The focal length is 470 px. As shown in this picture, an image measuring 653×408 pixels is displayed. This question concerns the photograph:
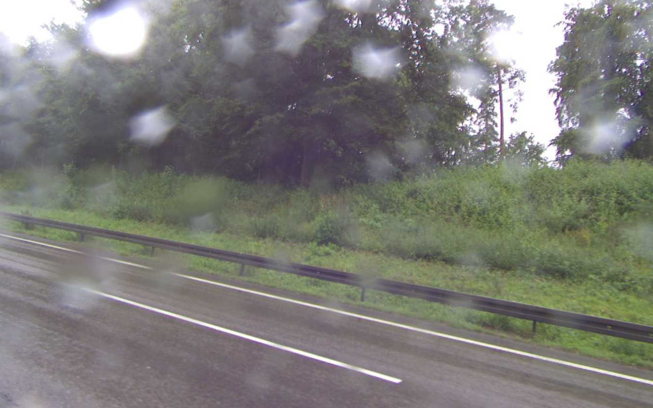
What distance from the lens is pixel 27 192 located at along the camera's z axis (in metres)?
27.9

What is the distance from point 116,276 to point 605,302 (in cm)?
1123

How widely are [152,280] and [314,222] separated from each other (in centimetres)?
748

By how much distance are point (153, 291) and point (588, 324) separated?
858 cm

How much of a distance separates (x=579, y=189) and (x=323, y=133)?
10.1 metres

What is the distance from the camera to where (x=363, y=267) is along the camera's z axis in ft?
45.8

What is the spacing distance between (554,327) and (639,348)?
5.09 feet

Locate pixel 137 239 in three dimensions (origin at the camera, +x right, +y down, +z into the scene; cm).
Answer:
(-653, 118, 1631)

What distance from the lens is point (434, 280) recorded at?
12.7 meters

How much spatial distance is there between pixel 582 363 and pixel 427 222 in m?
8.53

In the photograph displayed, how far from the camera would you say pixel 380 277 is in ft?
43.4

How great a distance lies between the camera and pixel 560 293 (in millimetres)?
11353

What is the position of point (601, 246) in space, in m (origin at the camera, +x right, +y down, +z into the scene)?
(7.66, 1.16, 13.14)

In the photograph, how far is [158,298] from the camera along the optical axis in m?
8.55

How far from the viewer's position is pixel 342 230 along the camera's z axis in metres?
16.0

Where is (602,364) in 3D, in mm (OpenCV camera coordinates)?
(4955, 2771, 8336)

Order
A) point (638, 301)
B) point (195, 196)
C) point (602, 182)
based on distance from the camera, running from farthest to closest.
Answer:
point (195, 196) > point (602, 182) > point (638, 301)

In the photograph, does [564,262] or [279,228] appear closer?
[564,262]

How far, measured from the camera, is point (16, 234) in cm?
1818

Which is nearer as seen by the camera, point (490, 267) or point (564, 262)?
point (564, 262)

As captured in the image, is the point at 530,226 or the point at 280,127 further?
the point at 280,127

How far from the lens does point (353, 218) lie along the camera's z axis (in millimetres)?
18524

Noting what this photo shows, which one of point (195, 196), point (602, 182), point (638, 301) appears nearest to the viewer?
point (638, 301)
